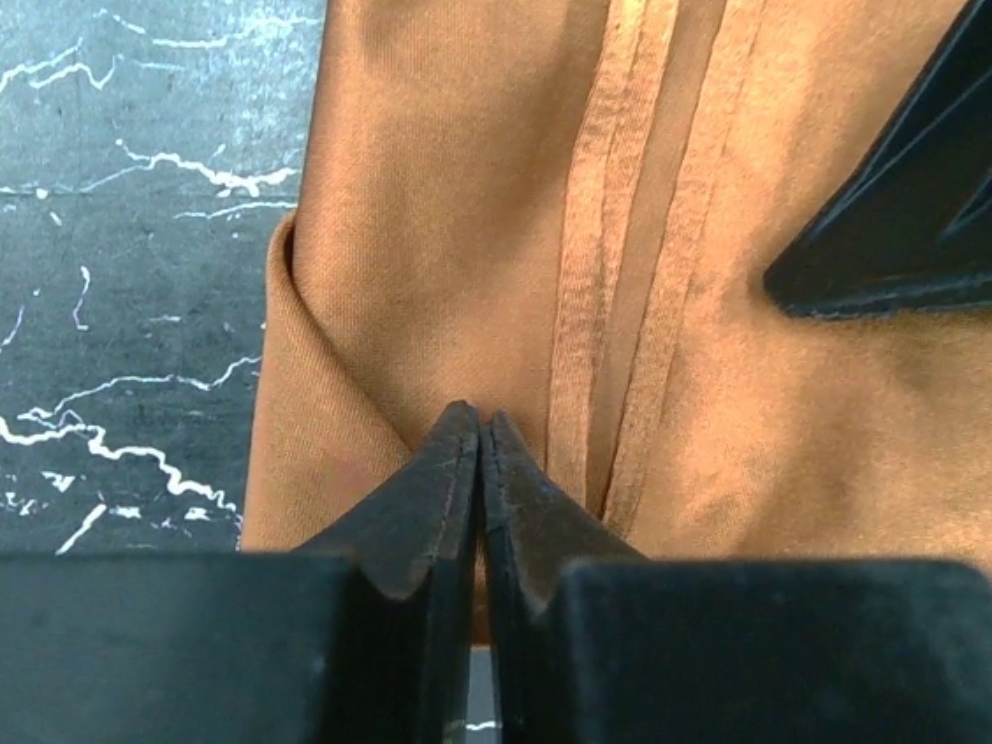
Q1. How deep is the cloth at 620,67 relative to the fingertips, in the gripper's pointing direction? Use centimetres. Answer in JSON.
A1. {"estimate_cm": 5.5}

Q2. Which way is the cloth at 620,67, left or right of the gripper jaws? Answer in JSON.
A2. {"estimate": "right"}

